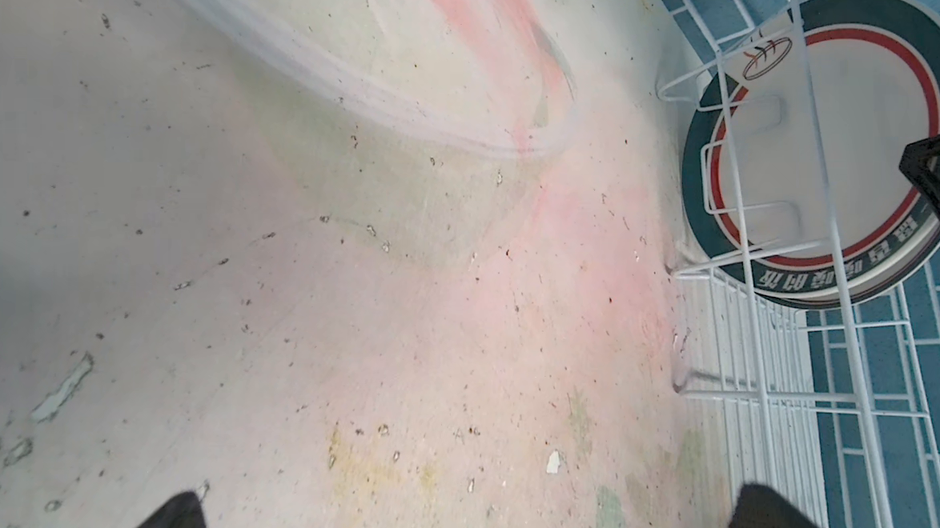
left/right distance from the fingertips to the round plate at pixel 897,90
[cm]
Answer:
It's 25.6 cm to the right.
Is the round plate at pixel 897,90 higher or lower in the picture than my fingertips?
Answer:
The round plate at pixel 897,90 is higher in the picture.
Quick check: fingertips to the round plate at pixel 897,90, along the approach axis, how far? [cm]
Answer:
Something like 25.0 cm.
